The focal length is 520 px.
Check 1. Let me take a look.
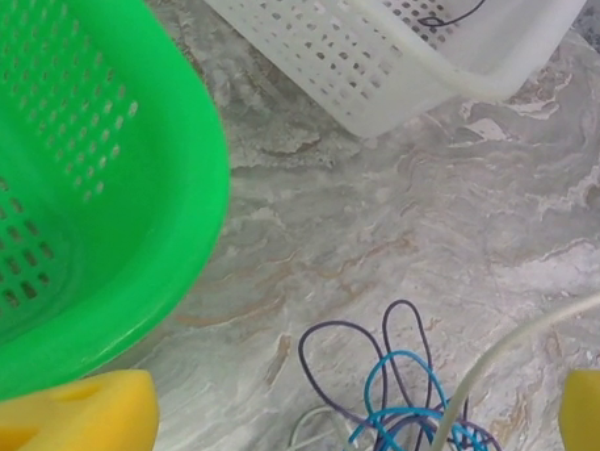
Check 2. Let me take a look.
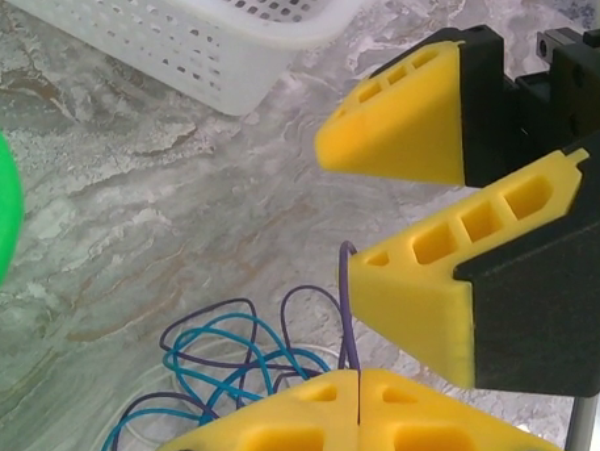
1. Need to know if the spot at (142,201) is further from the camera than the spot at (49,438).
Yes
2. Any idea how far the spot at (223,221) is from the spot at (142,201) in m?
0.043 m
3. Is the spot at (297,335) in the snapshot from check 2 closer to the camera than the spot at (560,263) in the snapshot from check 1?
Yes
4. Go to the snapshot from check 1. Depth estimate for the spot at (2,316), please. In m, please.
0.207 m
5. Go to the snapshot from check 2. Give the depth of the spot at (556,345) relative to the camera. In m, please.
0.110 m
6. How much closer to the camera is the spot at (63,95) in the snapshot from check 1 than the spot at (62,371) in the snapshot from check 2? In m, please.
0.032 m
